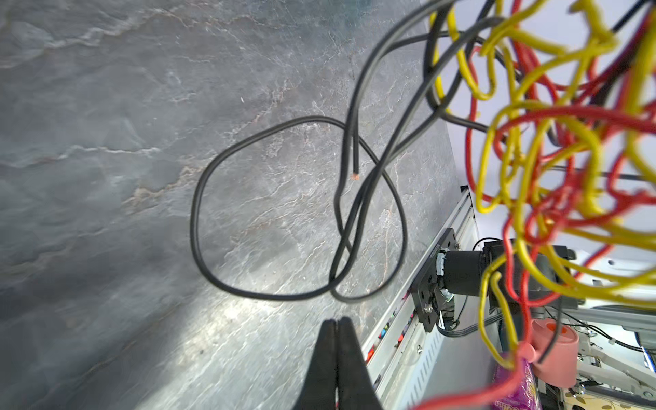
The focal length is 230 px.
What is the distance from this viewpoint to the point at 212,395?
12.5 cm

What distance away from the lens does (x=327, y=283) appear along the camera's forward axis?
7.72 inches

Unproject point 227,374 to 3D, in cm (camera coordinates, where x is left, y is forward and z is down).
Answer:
(6.0, 13.2, 9.2)

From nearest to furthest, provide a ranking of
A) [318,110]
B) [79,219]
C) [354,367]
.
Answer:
1. [354,367]
2. [79,219]
3. [318,110]

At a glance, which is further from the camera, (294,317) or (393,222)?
(393,222)

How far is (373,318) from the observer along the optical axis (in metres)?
0.240

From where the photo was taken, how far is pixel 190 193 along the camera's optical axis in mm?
129

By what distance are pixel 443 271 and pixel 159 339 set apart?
34.8 centimetres

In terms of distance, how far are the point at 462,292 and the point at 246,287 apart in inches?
12.53

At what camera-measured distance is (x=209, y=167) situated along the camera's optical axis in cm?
13.8

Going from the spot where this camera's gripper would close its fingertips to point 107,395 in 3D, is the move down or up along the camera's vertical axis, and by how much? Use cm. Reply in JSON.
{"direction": "down", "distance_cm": 2.6}

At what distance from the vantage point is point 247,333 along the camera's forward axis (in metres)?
0.143

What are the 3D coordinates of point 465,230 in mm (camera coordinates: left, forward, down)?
(-307, 533, 63)

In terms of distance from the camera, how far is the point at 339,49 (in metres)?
0.251

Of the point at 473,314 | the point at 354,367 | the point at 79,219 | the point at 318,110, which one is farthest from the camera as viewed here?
the point at 473,314

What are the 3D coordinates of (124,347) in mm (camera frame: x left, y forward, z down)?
(93, 103, 61)

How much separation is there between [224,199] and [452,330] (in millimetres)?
419

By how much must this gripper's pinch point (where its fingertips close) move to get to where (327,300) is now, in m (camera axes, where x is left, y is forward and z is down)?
(0.003, 0.101, 0.027)

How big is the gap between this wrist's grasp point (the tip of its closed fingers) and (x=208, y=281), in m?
0.079

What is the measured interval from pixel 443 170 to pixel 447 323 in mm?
264

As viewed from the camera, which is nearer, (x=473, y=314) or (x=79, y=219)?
(x=79, y=219)

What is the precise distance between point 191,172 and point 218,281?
6.1cm

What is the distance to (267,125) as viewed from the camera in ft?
0.564

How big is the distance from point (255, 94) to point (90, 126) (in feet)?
0.306

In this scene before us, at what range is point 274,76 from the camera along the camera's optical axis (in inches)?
7.20

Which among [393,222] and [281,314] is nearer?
[281,314]

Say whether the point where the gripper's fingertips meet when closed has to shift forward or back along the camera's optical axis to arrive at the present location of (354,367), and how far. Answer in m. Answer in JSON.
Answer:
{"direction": "back", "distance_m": 0.026}
